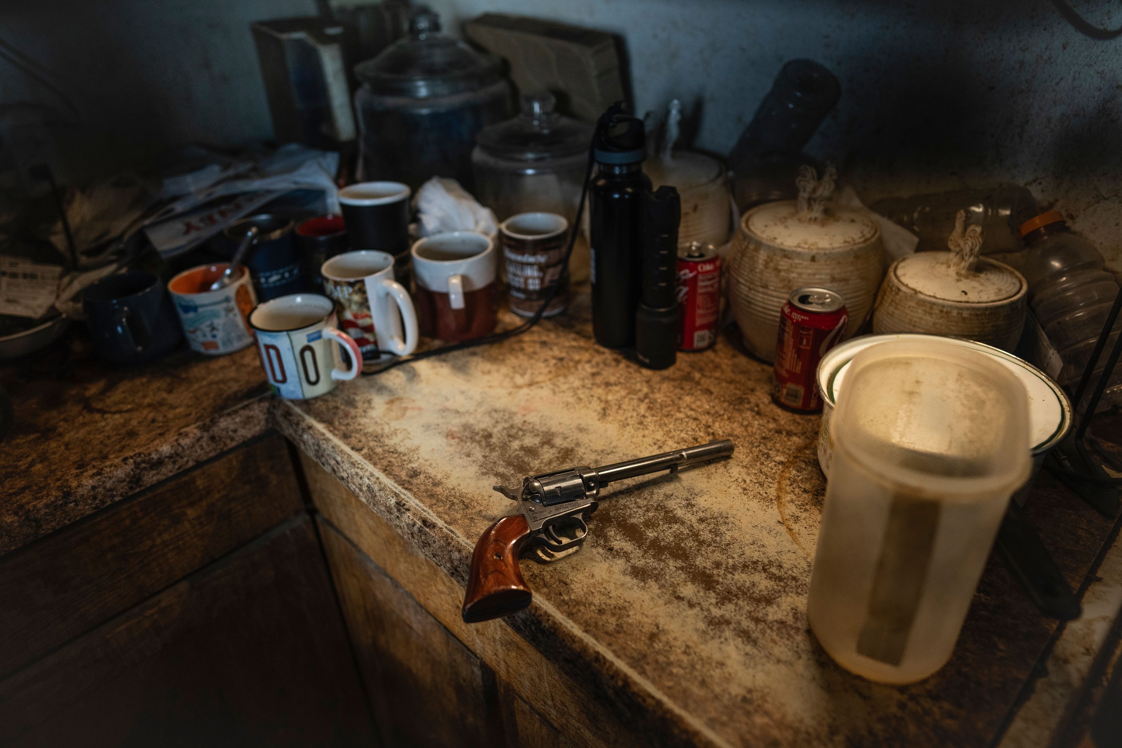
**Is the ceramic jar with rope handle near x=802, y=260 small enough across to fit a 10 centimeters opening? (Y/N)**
N

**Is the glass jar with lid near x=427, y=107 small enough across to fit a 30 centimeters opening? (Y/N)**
Y

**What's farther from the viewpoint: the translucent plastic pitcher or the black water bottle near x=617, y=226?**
The black water bottle

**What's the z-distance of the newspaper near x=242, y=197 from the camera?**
106.9 centimeters

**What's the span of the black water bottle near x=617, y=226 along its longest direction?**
24.5 centimeters

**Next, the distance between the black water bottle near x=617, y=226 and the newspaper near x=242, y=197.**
53.0 centimeters

